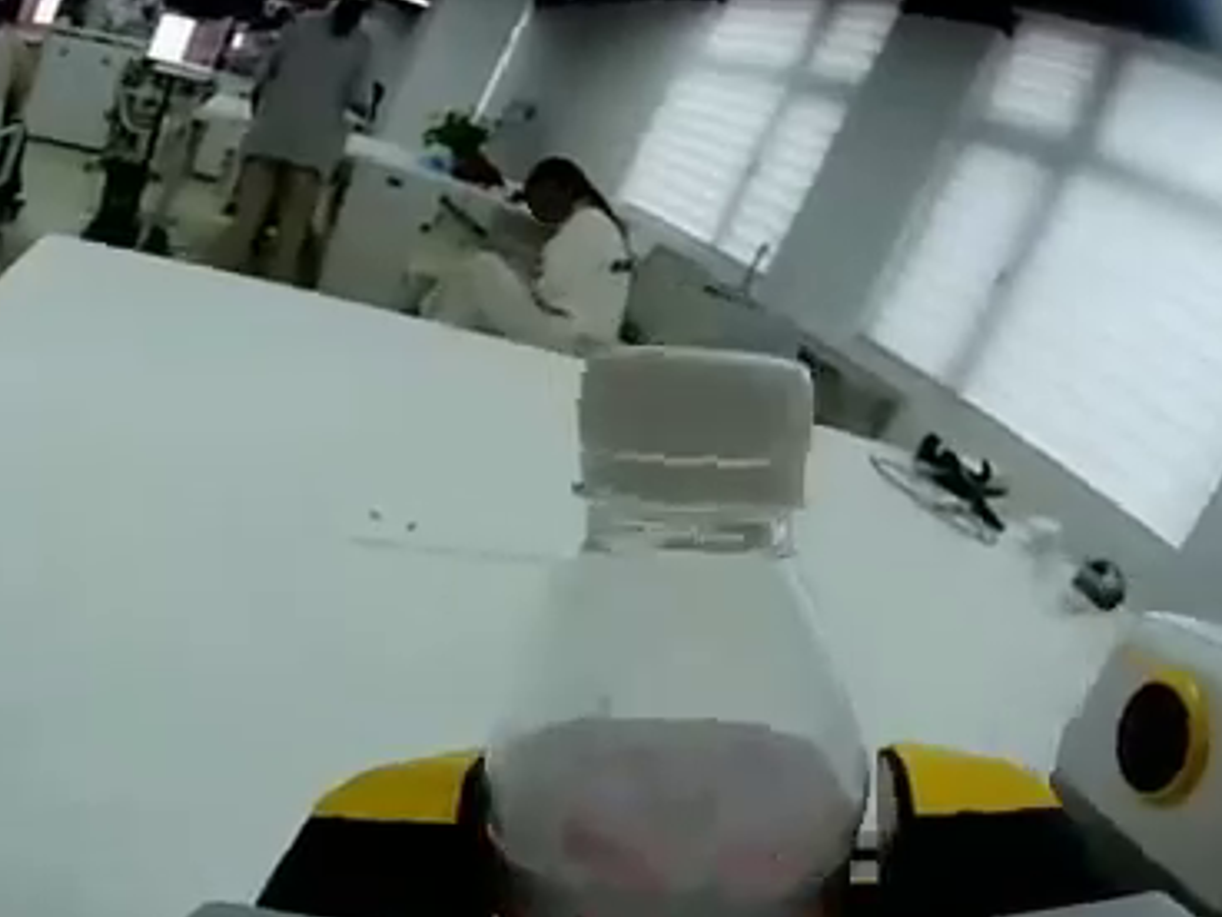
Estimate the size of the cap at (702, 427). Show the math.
Real size ≈ 3.1 cm
Endpoints: (578, 419), (810, 435)
Size in pixels = √((810 − 578)² + (435 − 419)²) = 233 px
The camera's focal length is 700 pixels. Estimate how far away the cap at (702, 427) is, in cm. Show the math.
Distance = focal length × real size / size in pixels = 700 × 3.1 / 233 = 9.3 cm
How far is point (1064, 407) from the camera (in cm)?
243.8
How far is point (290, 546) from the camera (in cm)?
47.7
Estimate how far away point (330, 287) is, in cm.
302.3
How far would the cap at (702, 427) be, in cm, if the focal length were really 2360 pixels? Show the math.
Distance = focal length × real size / size in pixels = 2360 × 3.1 / 233 = 31.4 cm
